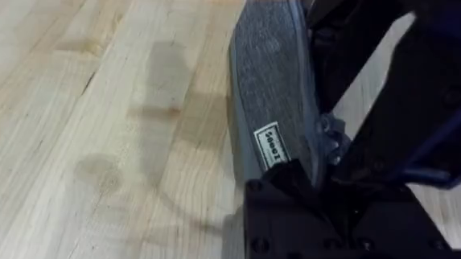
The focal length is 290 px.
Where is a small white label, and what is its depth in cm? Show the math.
Pixel: (269, 141)
Opposite edges: (259, 149), (282, 141)
Size in the image = sqrt((282 - 259)^2 + (149 - 141)^2) = 24 px
Physical size ≈ 1.9 cm
Depth = focal length * physical size / size in the image = 290 * 1.9 / 24 = 23.0 cm
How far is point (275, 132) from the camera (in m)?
0.22
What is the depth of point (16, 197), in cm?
21.8
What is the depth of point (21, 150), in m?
0.24
